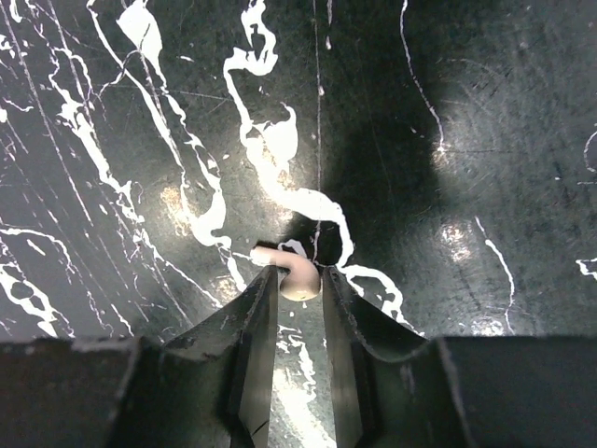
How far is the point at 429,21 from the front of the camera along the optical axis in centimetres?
10.9

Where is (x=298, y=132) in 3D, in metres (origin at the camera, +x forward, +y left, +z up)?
(0.131, 0.001, 0.034)

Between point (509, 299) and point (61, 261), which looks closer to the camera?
point (509, 299)

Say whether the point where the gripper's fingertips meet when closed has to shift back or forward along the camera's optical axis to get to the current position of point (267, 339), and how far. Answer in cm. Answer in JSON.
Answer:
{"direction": "back", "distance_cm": 3.6}

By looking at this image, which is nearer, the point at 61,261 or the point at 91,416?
the point at 91,416

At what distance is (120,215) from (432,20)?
0.471 ft

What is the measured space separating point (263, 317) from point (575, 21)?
121 mm

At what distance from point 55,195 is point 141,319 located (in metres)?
0.072

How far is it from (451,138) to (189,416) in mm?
111

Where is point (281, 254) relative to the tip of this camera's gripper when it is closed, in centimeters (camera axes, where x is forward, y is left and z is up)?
(0.2, 0.7, 0.8)

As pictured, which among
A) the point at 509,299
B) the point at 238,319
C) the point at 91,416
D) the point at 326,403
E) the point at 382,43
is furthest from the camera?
the point at 326,403

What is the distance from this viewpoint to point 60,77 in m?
0.142

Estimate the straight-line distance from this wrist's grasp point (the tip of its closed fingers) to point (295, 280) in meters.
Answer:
0.003

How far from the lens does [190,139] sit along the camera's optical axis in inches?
5.54

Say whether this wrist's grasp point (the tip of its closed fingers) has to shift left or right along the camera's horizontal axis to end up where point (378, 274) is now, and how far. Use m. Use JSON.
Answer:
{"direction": "right", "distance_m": 0.032}

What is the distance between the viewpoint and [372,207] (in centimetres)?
13.6

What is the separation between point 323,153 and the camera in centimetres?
13.2

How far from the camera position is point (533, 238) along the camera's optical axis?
12.8 centimetres

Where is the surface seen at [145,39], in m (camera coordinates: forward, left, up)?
(0.129, 0.056, 0.067)

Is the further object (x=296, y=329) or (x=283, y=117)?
(x=296, y=329)

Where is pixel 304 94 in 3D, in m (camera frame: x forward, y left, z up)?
(0.125, -0.001, 0.046)

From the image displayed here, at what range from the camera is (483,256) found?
135mm

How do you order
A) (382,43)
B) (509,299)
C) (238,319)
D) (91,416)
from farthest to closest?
(509,299) > (382,43) > (238,319) > (91,416)

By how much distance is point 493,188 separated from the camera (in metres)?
0.124

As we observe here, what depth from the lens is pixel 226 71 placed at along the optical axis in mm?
127

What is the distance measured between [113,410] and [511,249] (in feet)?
0.448

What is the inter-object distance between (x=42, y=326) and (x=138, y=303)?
0.240 ft
